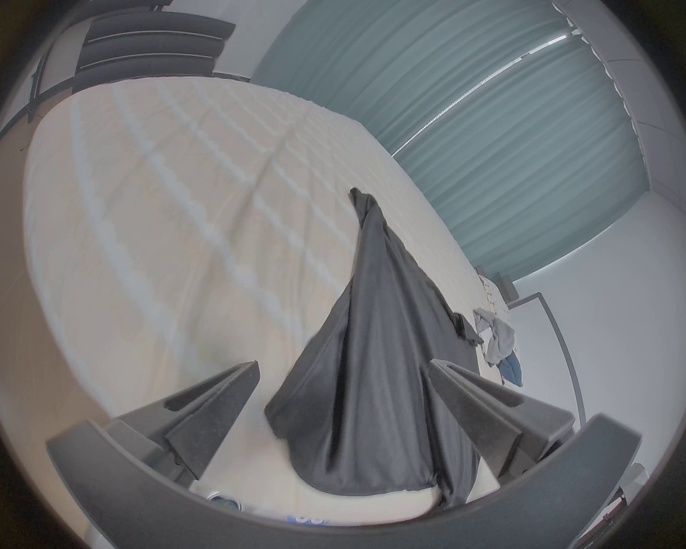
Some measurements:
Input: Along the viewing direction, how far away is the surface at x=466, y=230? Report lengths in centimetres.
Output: Approximately 139 cm
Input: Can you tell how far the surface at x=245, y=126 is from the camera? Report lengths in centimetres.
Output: Approximately 23 cm
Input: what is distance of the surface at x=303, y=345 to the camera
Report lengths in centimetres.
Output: Approximately 15 cm
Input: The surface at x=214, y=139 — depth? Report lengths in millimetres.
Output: Approximately 177 mm
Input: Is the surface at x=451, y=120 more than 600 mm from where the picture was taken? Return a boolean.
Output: True
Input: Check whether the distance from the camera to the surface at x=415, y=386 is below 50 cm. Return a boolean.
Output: True
